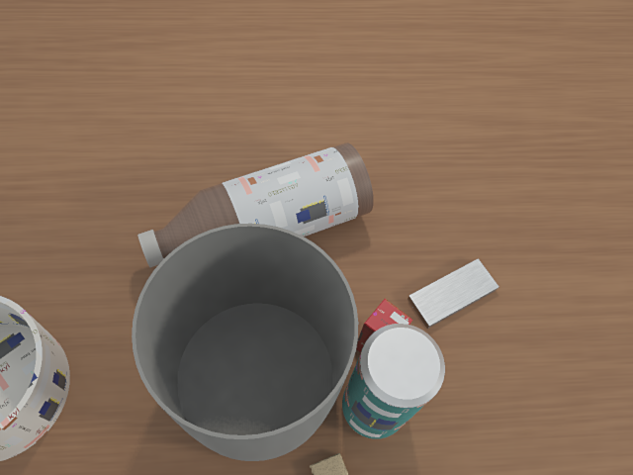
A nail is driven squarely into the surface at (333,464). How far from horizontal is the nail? about 90°
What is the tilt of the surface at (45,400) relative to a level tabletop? about 89°
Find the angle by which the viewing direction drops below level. about 63°
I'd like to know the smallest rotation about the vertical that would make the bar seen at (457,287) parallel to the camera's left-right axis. about 29°
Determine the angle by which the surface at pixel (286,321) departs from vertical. about 90°
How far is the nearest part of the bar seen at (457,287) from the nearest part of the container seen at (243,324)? about 8.4 centimeters
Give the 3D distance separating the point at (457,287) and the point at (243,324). about 19.2 centimeters
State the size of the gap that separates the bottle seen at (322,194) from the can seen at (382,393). about 12.7 centimeters
